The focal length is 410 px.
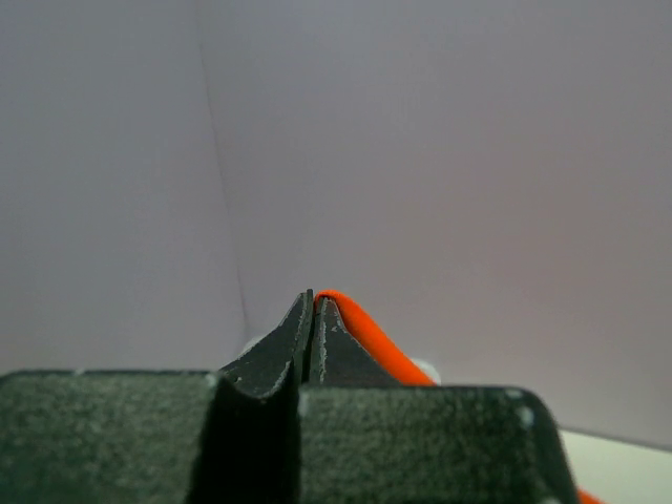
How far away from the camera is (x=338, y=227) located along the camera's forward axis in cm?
56.8

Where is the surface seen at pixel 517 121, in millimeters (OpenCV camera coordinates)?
(195, -143, 436)

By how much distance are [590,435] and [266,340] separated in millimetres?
842

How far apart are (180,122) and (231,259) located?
0.788 ft

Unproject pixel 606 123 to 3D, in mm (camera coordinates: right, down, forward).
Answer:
(279, -135, 416)

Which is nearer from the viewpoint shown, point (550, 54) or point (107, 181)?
point (107, 181)

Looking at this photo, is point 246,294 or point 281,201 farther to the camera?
point 246,294

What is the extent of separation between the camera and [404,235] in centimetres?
55.1

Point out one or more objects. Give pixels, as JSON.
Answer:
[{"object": "t-shirt", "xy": [362, 330]}]

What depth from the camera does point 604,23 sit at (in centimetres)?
37.1

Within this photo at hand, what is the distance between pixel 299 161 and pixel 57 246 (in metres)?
0.297

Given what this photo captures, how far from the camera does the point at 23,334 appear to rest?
27.8 centimetres

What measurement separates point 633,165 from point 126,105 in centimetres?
50.8

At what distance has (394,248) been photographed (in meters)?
0.567

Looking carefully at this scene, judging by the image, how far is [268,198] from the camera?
1.860ft

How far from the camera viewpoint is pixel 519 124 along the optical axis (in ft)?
1.437

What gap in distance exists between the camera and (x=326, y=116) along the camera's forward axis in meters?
0.482

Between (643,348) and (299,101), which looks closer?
(299,101)
